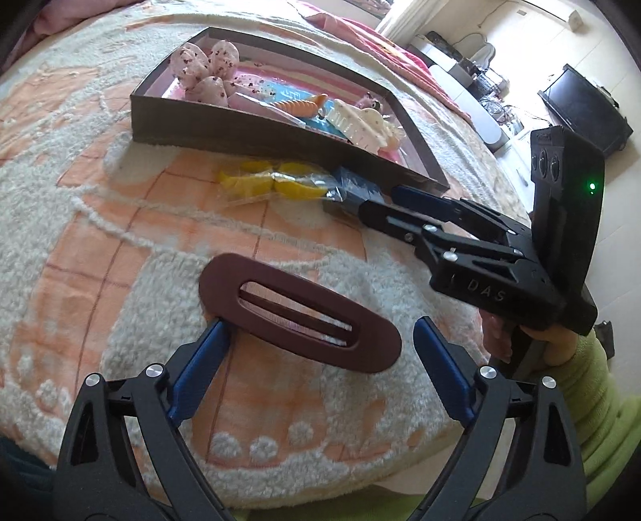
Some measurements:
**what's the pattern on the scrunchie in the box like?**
it's pale pink with small dark dots all over.

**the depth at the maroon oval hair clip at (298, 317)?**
10.8 centimetres

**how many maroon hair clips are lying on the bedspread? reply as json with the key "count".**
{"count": 1}

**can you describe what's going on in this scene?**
a gripper is held over a fluffy peach and cream bedspread, with a maroon hair clip lying between its jaws. behind it is a box of hair accessories and some yellow things in a clear plastic bag. someone in a green sleeve is holding another black gripper device on the right.

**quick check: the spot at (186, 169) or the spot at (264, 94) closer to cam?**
the spot at (186, 169)

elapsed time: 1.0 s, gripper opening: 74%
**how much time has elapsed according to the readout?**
1.0 s

